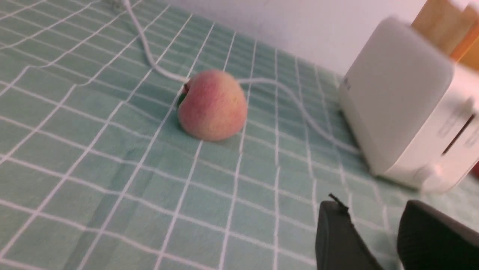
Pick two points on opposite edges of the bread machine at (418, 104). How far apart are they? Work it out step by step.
True size ≈ 16.1 cm
Opposite edges: (368, 166), (453, 63)
Size in pixels = √((453 - 368)² + (166 - 63)²) = 134 px
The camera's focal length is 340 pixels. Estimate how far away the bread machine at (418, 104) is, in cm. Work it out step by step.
Distance from the camera = focal length × true size / size in pixels = 340 × 16.1 / 134 = 40.9 cm
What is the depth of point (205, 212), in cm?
29.0
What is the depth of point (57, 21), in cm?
45.8
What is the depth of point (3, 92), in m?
0.299
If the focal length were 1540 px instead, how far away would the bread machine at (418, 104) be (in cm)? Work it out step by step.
Distance from the camera = focal length × true size / size in pixels = 1540 × 16.1 / 134 = 185.0 cm
